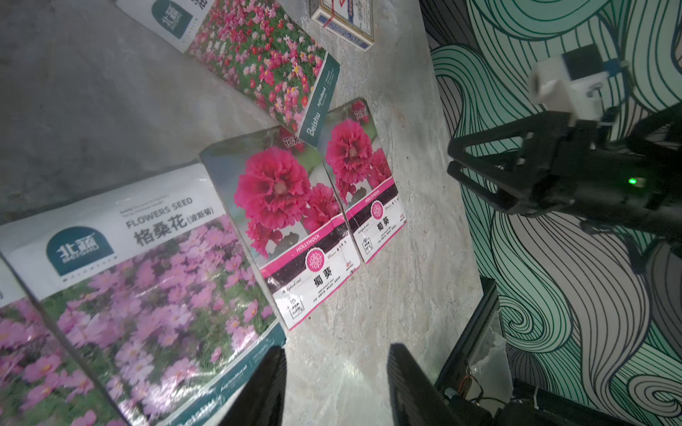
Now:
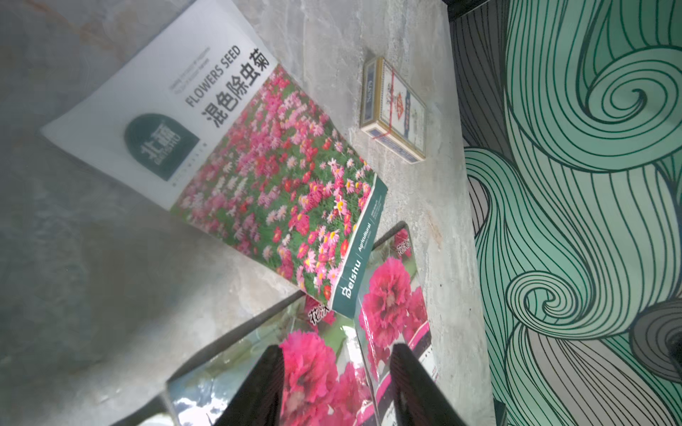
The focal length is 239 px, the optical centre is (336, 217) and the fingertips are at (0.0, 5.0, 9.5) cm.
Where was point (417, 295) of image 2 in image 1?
[379, 154]
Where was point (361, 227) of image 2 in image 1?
[318, 89]
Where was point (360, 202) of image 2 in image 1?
[314, 70]
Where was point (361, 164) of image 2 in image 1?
[312, 42]
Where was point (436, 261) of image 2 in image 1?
[400, 137]
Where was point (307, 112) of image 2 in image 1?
[261, 0]
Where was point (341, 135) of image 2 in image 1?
[293, 20]
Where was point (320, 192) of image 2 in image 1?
[279, 59]
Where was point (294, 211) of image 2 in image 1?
[262, 68]
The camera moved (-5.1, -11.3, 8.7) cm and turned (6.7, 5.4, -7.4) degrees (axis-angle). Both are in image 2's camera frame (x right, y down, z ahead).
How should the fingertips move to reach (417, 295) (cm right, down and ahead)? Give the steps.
Same point in image 1: (379, 154)
Lens distortion: small, but non-square pixels can throw off triangulation
Estimated depth ≈ 25.9 cm
Right of the camera ≈ 8.8 cm
Down from the camera ≈ 7.9 cm
From the fingertips = (right, down, depth) - fingertips = (8.8, 7.9, 25.9) - (0.0, 5.0, 9.5) = (8.8, 2.9, 16.4) cm
Between the fingers? no
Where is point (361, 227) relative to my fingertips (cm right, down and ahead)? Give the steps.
Same point in image 1: (318, 89)
Lens distortion: small, but non-square pixels can throw off triangulation
Estimated depth ≈ 19.2 cm
Right of the camera = (x - centre x) * depth / focal length = (361 - 336) * 19.2 / 239 = 2.0 cm
Down from the camera = (y - centre y) * depth / focal length = (227 - 217) * 19.2 / 239 = 0.8 cm
From the fingertips = (right, down, depth) - fingertips = (2.0, 0.8, 19.2) - (0.0, 5.0, 9.5) = (2.0, -4.2, 9.7) cm
Between the fingers? no
